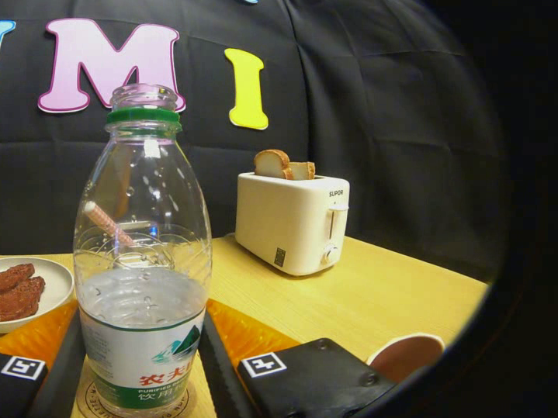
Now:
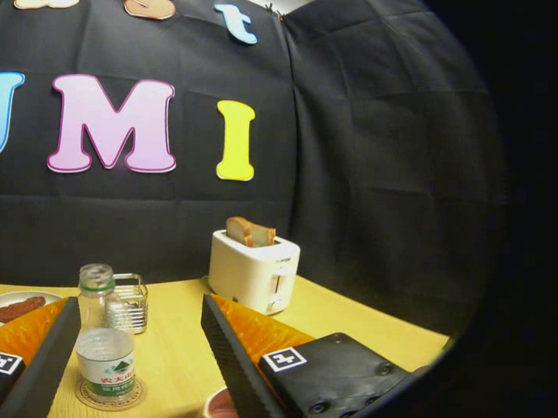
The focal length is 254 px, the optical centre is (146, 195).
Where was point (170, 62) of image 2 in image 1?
[171, 11]
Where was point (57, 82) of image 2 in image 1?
[51, 25]
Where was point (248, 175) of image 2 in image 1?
[263, 124]
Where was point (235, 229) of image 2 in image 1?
[269, 164]
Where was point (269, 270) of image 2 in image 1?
[323, 204]
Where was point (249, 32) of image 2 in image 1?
out of view
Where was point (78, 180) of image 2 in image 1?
[74, 122]
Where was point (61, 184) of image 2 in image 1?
[55, 127]
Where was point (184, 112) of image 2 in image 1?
[190, 56]
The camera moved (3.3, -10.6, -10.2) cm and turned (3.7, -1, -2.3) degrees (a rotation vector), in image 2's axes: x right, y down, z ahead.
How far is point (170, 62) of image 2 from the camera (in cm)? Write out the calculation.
Same point in image 1: (171, 11)
Lens distortion: too large to triangulate
Estimated depth ≈ 69.0 cm
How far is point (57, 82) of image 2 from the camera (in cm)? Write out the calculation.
Same point in image 1: (51, 25)
Lens distortion: too large to triangulate
Estimated depth ≈ 58.9 cm
